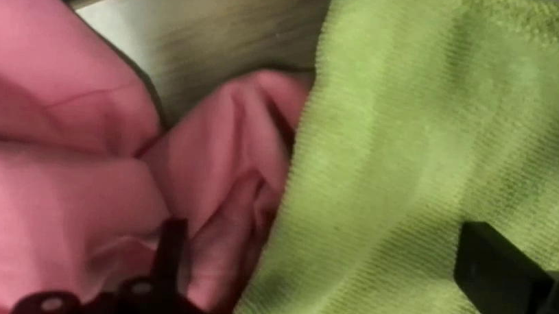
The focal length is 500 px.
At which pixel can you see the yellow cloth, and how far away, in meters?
(440,145), 0.151 meters

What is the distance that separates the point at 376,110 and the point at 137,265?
0.269 feet

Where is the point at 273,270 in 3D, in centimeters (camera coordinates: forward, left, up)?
(14.5, 0.2, -3.3)

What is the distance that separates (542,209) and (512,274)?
0.035 meters

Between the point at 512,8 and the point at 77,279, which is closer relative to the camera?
the point at 77,279

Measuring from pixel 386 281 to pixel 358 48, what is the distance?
72 mm

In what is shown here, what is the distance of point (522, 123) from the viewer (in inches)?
6.11

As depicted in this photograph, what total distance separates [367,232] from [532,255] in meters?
0.054

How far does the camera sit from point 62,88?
0.151m

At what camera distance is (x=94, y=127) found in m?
0.154

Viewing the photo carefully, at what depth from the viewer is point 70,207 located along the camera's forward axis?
130mm

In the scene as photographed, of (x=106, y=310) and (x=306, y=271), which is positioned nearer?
(x=106, y=310)

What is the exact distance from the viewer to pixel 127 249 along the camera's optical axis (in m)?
0.140

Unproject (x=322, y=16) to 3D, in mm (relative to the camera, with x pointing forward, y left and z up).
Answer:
(160, -13, 44)

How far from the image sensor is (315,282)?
0.480 ft

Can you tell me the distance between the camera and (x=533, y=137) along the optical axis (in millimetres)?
157

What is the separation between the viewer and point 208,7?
15.6 centimetres

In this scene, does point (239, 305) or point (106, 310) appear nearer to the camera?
point (106, 310)
